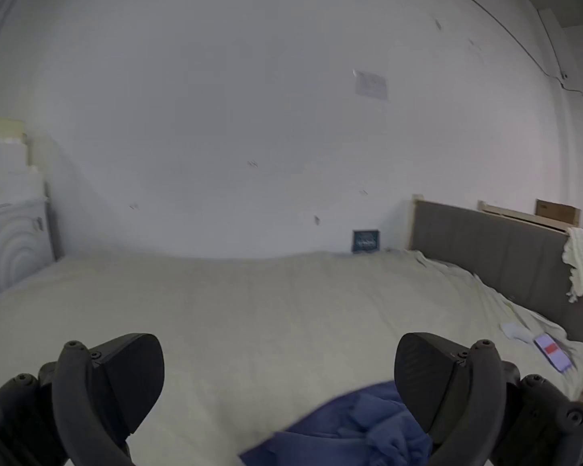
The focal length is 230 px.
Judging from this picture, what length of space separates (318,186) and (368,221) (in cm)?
36.6

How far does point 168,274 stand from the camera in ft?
2.76

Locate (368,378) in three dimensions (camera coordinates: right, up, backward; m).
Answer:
(0.167, -0.310, -0.406)

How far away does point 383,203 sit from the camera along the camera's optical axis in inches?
50.01

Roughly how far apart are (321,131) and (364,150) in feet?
0.87

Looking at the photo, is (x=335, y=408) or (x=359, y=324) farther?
(x=359, y=324)

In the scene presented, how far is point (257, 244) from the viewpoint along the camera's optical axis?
3.873 ft

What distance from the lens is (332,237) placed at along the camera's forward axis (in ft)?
4.11

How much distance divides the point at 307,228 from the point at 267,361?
0.83m

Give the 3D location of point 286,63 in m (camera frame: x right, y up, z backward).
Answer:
(-0.014, 0.895, -0.984)

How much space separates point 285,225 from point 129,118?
1.04 metres

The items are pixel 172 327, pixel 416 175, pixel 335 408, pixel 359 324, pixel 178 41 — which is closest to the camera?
pixel 335 408

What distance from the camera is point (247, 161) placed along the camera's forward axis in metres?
1.08

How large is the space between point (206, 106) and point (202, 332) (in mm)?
1017

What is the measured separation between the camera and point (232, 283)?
824 mm

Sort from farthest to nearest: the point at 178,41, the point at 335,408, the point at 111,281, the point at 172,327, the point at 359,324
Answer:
the point at 178,41 → the point at 111,281 → the point at 359,324 → the point at 172,327 → the point at 335,408

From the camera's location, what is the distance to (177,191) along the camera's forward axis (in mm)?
1043

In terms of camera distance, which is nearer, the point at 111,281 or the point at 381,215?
the point at 111,281

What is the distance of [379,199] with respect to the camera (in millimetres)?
1261

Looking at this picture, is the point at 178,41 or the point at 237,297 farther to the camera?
the point at 178,41

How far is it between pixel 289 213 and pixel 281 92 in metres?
0.64

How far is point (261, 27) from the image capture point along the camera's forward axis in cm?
90.0

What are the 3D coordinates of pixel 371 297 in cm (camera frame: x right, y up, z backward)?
(27.5, -22.2, -73.8)
